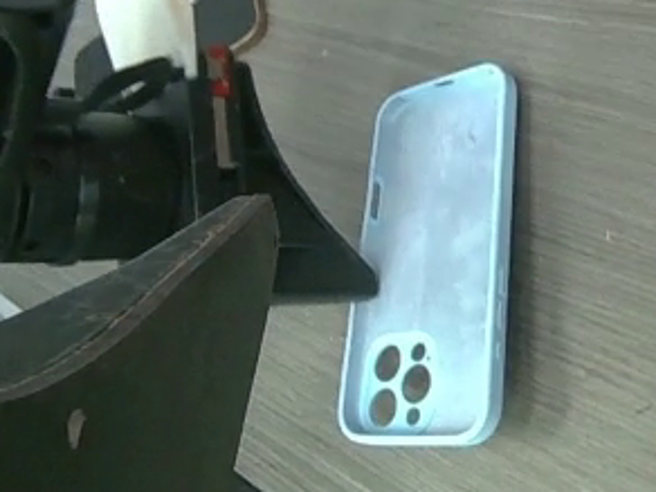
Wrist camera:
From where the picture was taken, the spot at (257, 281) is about 14.7 cm away.
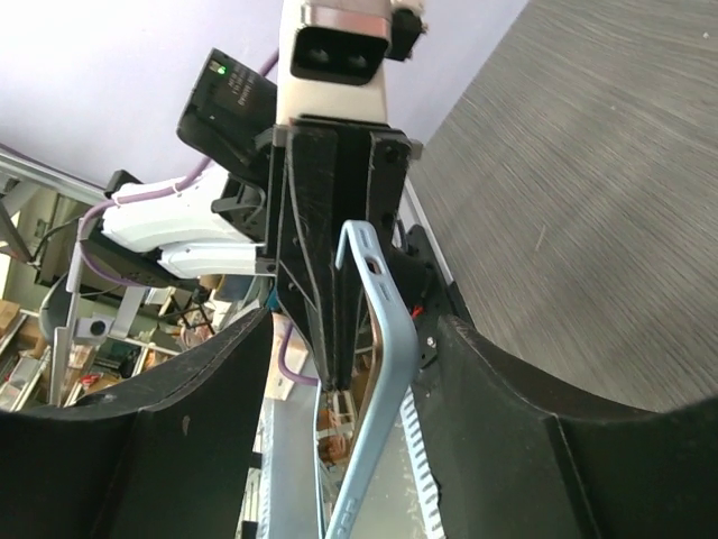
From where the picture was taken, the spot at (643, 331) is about 28.1 cm away.
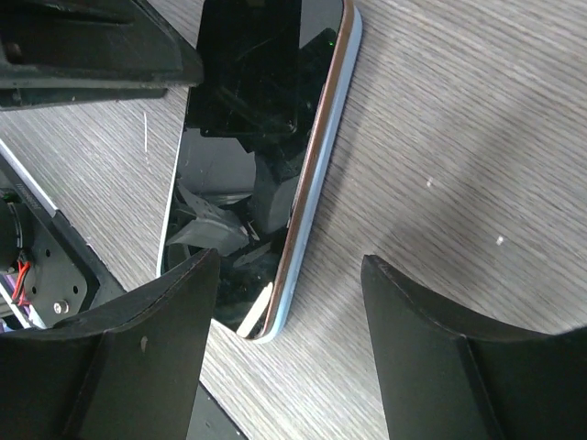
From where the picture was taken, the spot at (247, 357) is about 19.9 cm away.
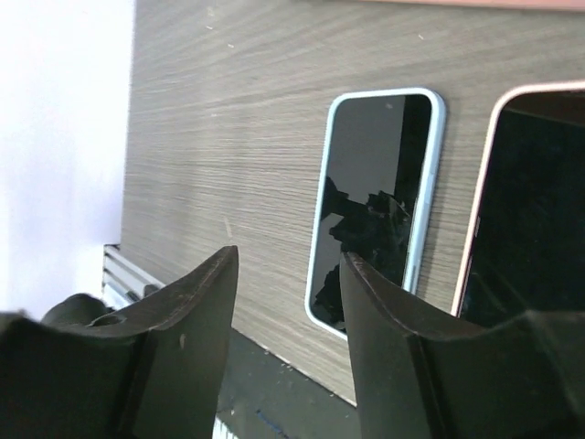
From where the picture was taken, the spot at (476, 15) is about 19.4 cm away.
